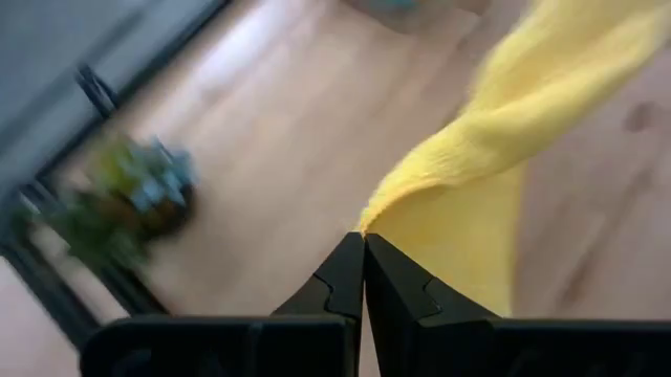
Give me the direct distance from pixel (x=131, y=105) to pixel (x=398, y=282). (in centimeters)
45.0 centimeters
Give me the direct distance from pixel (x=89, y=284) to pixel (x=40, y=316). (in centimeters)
5.5 centimeters
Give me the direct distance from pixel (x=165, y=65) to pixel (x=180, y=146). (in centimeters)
11.8 centimeters
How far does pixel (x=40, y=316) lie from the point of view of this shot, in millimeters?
341 millimeters
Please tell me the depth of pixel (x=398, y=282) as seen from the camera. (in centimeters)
7.2 centimeters
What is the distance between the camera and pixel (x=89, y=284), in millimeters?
347 millimeters
